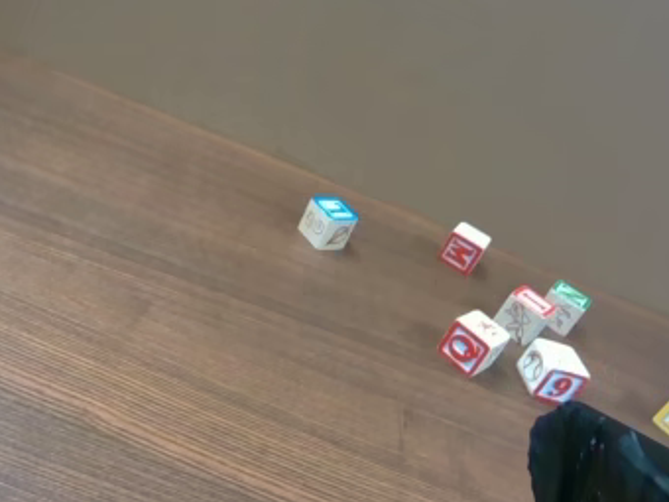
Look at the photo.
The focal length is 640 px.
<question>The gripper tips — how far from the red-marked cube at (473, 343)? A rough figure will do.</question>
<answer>The gap is 37 centimetres.</answer>
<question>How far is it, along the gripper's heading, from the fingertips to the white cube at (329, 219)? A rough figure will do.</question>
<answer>About 37 centimetres.</answer>
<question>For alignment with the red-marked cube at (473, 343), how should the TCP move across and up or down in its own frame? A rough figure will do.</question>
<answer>Shift 15 centimetres to the right and 19 centimetres down.</answer>
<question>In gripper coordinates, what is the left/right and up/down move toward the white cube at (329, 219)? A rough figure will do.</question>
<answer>To center the white cube at (329, 219) on the tool axis, the gripper moves 7 centimetres to the right and 15 centimetres down.</answer>
